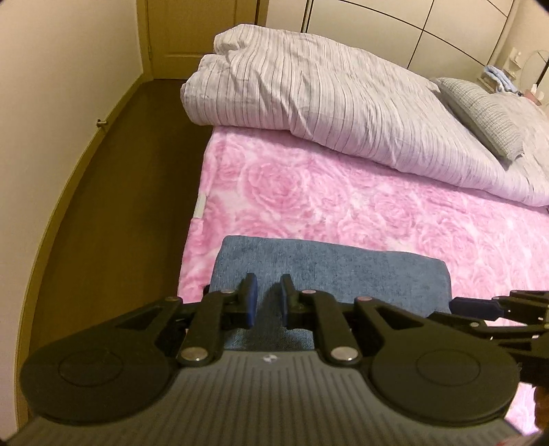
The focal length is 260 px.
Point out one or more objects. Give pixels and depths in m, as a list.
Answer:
- pink rose blanket (343,199): 0.489 m

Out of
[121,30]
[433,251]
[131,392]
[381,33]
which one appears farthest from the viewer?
[381,33]

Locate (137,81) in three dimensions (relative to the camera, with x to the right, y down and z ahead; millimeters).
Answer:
(-899, -971, 1361)

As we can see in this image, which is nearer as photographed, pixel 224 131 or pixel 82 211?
pixel 224 131

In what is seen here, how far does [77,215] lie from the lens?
0.94 m

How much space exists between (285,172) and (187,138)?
99.1 centimetres

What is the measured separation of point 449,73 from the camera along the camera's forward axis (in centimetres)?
143.4

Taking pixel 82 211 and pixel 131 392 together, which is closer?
pixel 131 392

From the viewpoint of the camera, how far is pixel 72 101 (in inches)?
31.68

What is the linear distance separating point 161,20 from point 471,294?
1.95 m

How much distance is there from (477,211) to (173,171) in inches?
48.59

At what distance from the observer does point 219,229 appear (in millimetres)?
401

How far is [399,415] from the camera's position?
39mm

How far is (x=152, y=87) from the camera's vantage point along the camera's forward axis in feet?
4.89

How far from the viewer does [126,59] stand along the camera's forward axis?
44.70 inches

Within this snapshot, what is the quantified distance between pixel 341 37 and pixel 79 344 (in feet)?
6.31

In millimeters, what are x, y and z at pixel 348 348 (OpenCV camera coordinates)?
(22, 34, 64)

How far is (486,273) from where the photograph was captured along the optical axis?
0.46m
